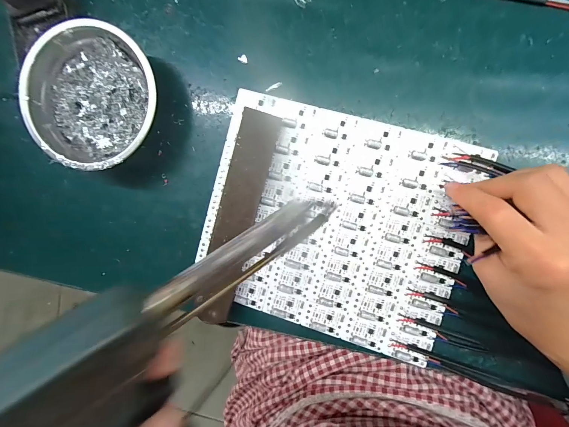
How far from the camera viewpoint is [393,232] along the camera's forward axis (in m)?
0.256

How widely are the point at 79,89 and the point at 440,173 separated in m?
0.358

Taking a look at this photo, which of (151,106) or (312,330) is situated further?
(312,330)

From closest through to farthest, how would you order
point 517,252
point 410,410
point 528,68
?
point 517,252 < point 528,68 < point 410,410

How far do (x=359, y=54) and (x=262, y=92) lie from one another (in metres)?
0.095

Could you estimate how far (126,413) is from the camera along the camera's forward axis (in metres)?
0.128

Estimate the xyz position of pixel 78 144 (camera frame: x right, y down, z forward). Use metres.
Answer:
(-0.202, -0.068, 0.276)

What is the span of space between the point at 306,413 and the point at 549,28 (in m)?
0.417

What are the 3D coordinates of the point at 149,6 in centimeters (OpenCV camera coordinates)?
(-13.4, -20.5, 27.8)

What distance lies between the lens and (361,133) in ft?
0.837

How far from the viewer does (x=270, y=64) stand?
0.263 meters

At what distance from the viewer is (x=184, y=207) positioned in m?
0.287

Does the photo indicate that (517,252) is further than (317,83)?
No

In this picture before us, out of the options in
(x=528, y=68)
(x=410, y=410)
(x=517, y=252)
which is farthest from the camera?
(x=410, y=410)

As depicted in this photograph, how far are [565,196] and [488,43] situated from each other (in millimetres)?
150

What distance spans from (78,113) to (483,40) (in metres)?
0.385

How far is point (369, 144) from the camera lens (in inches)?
10.01

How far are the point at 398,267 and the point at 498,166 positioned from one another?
121 millimetres

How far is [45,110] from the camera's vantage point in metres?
0.269

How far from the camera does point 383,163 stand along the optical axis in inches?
10.00

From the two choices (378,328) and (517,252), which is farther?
(378,328)

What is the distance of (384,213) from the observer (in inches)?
10.09

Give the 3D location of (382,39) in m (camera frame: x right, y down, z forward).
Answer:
(0.088, -0.156, 0.251)
